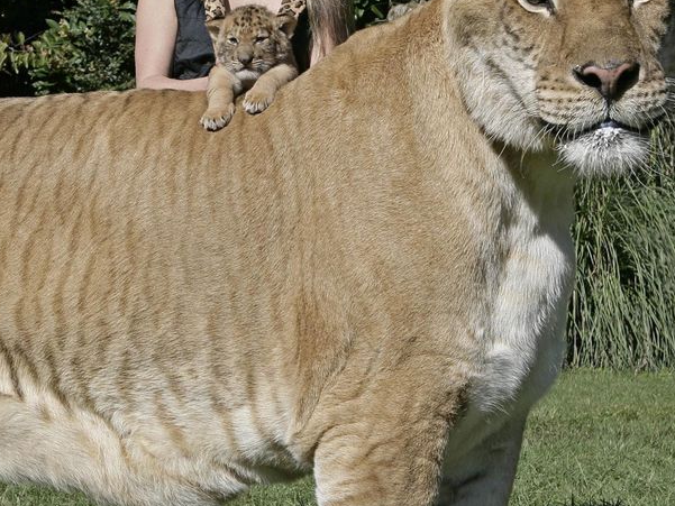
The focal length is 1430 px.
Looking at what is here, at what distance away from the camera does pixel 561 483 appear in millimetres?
7794

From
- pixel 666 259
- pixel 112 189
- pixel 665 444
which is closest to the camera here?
pixel 112 189

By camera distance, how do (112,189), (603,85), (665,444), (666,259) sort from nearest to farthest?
(603,85) → (112,189) → (665,444) → (666,259)

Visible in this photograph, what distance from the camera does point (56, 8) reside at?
48.0ft

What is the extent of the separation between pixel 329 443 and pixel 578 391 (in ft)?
24.6

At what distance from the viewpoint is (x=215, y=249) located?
14.5ft

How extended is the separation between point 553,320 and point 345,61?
1035mm

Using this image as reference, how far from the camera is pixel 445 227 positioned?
4100 millimetres

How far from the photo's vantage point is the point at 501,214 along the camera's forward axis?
413cm

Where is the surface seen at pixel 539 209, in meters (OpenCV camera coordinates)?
(0.59, -0.13, 4.20)

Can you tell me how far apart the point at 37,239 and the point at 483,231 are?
148 cm

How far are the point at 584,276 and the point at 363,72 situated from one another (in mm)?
8915

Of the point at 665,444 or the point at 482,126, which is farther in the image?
the point at 665,444

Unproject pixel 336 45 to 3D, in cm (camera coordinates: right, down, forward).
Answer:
(0, -78, 533)

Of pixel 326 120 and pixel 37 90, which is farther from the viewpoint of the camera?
pixel 37 90

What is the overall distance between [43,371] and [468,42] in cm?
173

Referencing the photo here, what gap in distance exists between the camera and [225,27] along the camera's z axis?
5065 mm

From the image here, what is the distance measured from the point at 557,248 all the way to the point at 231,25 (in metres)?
1.52

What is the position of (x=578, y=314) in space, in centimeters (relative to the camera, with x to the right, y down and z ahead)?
(219, 56, 1314)

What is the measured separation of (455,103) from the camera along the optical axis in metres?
4.17

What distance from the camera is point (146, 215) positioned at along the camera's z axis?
4513mm

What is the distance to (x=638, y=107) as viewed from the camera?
12.6 feet

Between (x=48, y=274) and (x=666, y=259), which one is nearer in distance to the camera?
(x=48, y=274)
